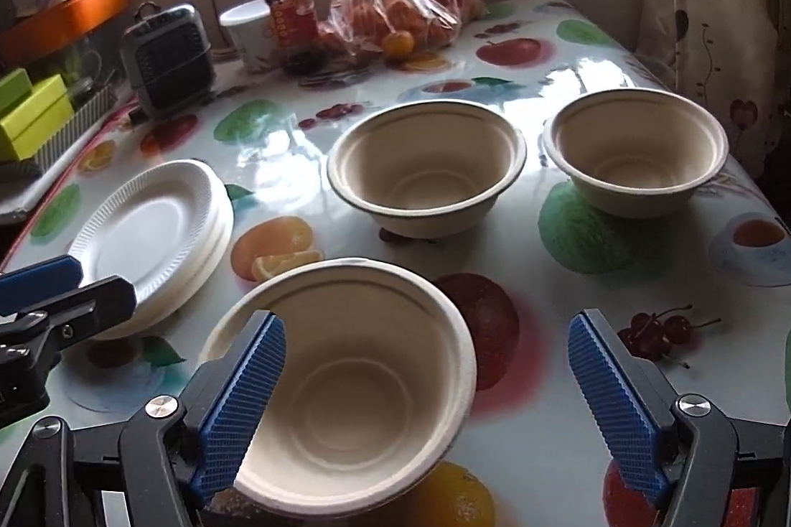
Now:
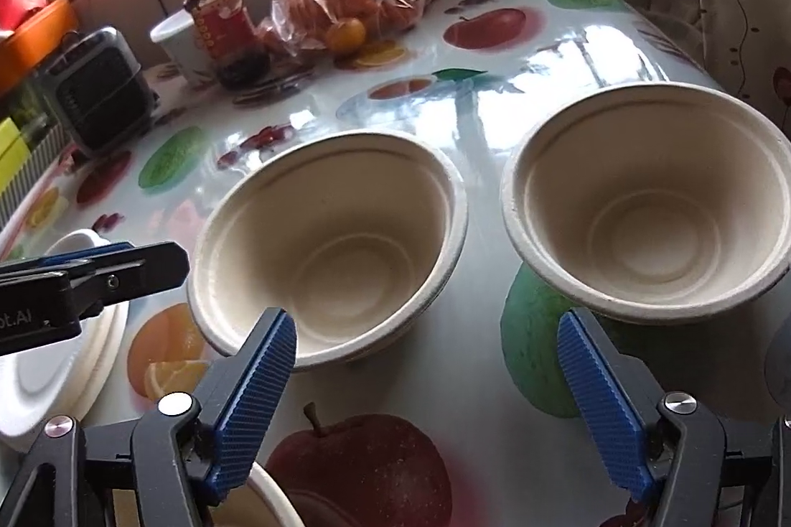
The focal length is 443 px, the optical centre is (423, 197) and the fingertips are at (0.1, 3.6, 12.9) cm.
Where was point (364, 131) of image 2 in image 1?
[446, 100]
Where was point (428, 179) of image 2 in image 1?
[496, 133]
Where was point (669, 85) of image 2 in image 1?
[644, 90]
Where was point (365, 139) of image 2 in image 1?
[446, 105]
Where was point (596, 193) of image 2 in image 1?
[596, 153]
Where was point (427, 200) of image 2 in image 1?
[491, 149]
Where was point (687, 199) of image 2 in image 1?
[654, 161]
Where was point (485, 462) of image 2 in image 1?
[538, 301]
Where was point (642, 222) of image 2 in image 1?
[625, 173]
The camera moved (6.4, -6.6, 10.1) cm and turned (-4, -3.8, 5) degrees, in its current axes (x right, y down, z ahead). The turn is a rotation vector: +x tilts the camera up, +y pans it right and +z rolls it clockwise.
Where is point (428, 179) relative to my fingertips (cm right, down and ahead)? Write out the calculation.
Match in image 1: (496, 133)
Lens distortion: small
Corrected for the turn = (496, 133) rotated by (4, 3.8, -5) degrees = (520, 92)
Disparity in x = 520 - 428 = 92 px
Pixels from centre = 520 - 423 = 97 px
Depth = (focal length * move right - pixels from centre * move ahead) / disparity = (443 * 6.4 - 97 * 10.1) / 92 = (2835.2 - 979.7) / 92 = 1855.5 / 92 = 20.2 cm
Right of the camera = (x - centre x) * depth / focal length = (428 - 423) * 20.2 / 443 = 0.2 cm
Down from the camera = (y - centre y) * depth / focal length = (179 - 197) * 20.2 / 443 = -0.8 cm
From the fingertips = (right, down, depth) - fingertips = (0.2, -0.8, 20.2) - (0.1, 3.6, 12.9) = (0.1, -4.4, 7.3) cm
Between the fingers? no
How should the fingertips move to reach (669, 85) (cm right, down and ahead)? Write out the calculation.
Match in image 1: (644, 90)
Lens distortion: too large to triangulate
Estimated depth: about 19.0 cm
Right of the camera: about 12.2 cm
Down from the camera: about -5.5 cm
From the fingertips = (right, down, depth) - fingertips = (12.2, -5.5, 19.0) - (0.1, 3.6, 12.9) = (12.1, -9.1, 6.1) cm
Between the fingers? no
